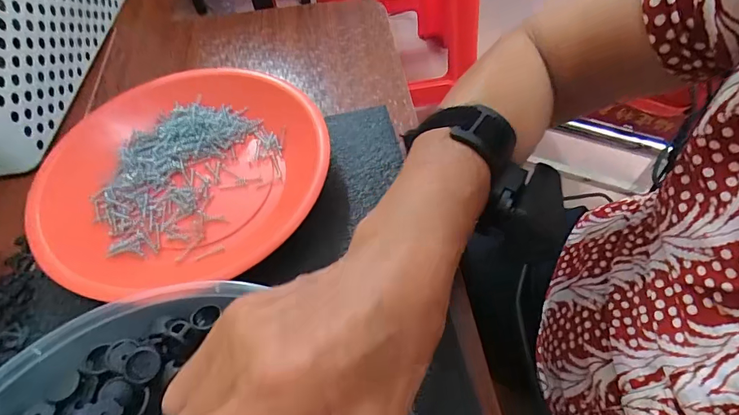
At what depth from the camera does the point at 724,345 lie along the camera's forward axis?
7.78 inches

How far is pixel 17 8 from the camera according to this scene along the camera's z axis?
317 mm

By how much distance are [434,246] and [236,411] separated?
91 mm

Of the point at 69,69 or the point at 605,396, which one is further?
the point at 69,69

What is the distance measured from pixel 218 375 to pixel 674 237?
0.790ft

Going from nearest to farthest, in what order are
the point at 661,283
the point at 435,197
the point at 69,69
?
1. the point at 435,197
2. the point at 661,283
3. the point at 69,69

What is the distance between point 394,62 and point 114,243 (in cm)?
28.3

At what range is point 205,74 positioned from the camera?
34.0cm

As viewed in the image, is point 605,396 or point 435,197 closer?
point 435,197

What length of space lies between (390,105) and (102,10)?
1.013 feet

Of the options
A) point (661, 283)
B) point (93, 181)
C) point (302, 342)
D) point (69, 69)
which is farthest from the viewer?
point (69, 69)

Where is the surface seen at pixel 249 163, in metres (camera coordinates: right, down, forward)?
(-0.090, -0.033, 0.317)

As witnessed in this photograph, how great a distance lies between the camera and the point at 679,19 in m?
0.19

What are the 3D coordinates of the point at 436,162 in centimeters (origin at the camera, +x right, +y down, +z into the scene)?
(3.4, -2.3, 20.7)

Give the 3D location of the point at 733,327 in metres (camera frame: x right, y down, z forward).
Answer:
(0.180, 0.060, 0.196)

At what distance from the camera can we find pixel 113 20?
447 mm

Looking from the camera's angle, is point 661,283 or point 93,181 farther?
point 93,181

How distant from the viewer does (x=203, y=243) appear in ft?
0.93

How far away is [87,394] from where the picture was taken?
21.9cm

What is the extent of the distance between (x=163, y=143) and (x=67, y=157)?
5.9 cm

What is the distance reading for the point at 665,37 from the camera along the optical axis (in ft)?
0.66

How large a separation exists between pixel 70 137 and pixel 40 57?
9.3 centimetres

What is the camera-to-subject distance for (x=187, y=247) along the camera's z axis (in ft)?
0.92
